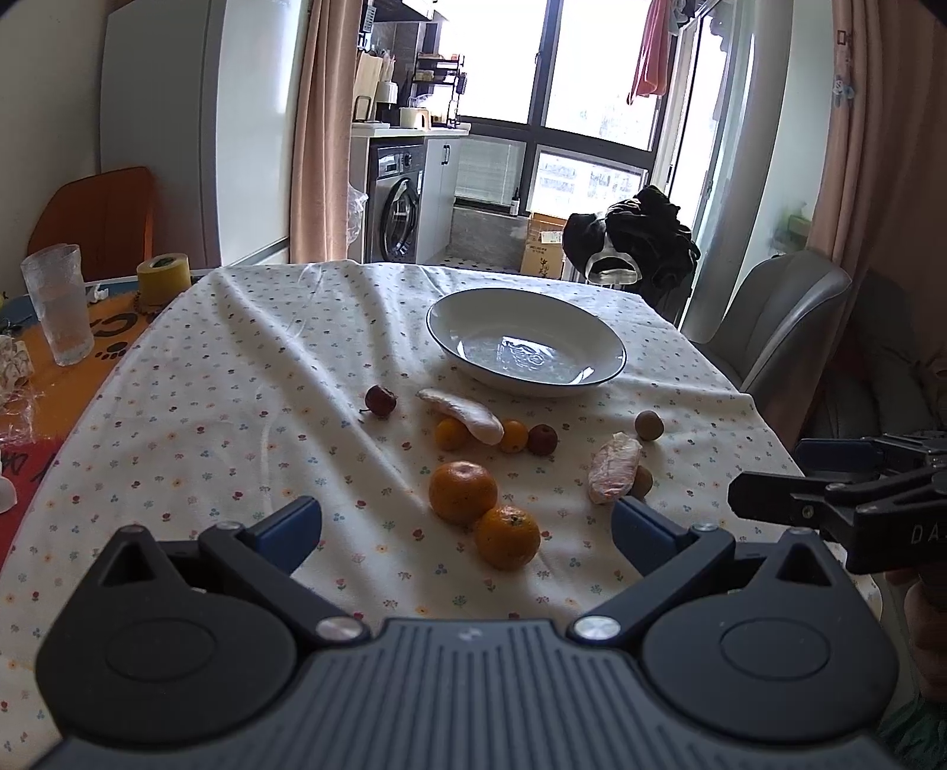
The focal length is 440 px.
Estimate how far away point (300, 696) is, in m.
0.04
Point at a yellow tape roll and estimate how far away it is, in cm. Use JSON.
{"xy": [163, 276], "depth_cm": 47.4}
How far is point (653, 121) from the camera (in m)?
2.24
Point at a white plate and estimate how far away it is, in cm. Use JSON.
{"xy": [524, 343], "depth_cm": 49.0}
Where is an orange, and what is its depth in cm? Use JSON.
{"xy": [461, 493], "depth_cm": 26.7}
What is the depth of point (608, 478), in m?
0.30
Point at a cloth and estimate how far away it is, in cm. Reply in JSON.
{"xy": [231, 407], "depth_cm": 34.0}
